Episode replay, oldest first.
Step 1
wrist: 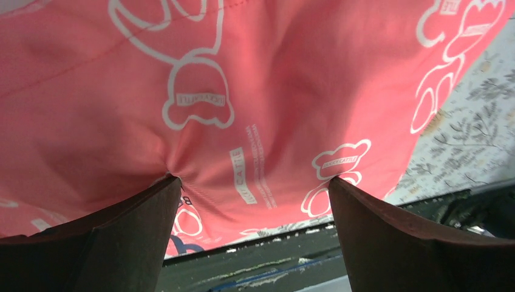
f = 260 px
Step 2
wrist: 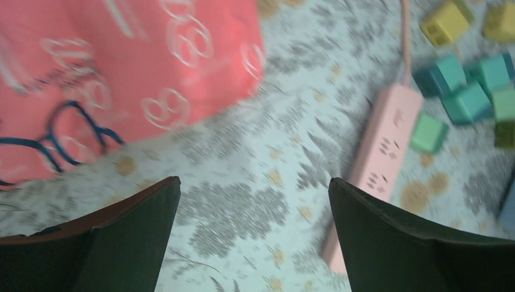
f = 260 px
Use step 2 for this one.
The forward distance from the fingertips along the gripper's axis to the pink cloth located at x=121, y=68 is 10.9 cm.
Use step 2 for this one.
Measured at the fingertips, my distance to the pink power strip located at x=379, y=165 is 20.5 cm.
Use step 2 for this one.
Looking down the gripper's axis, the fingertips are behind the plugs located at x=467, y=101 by 17.3 cm.
